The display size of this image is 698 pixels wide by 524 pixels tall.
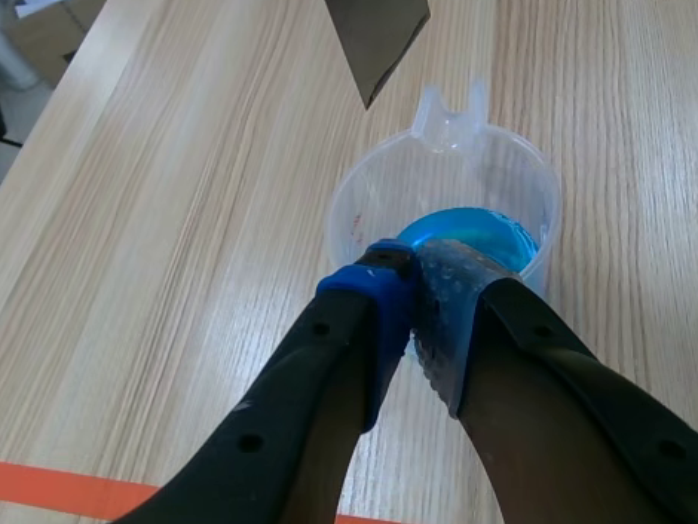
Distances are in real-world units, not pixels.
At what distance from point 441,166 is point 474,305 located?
17.4 cm

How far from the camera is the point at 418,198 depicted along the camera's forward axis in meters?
0.281

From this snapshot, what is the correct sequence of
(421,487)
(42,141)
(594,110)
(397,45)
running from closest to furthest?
(397,45) → (421,487) → (594,110) → (42,141)

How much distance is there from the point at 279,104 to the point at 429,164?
200 millimetres

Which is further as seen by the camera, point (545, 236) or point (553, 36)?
point (553, 36)

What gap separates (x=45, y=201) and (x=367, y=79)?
0.366 metres

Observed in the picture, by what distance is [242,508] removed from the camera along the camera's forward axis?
60mm

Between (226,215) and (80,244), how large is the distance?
0.114m

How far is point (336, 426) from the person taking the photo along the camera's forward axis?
0.088m

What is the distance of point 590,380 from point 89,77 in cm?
56.2

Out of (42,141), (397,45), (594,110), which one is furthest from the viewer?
(42,141)

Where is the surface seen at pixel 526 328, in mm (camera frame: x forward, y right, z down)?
(92, 28, 11)

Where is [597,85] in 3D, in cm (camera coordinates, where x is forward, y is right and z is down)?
(35.0, 15.0, -10.7)

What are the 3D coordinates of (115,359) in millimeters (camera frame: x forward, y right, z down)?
(350, -140, 59)

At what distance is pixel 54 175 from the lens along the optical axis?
0.471 metres

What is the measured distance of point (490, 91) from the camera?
0.374 m

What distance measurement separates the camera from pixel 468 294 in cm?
10.7

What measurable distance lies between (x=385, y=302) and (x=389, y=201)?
0.550 feet

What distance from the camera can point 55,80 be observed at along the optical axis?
81.77 inches

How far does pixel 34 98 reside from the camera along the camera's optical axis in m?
2.079

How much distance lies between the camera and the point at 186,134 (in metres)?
0.447

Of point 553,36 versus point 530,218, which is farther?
point 553,36

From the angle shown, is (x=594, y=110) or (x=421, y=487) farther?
(x=594, y=110)
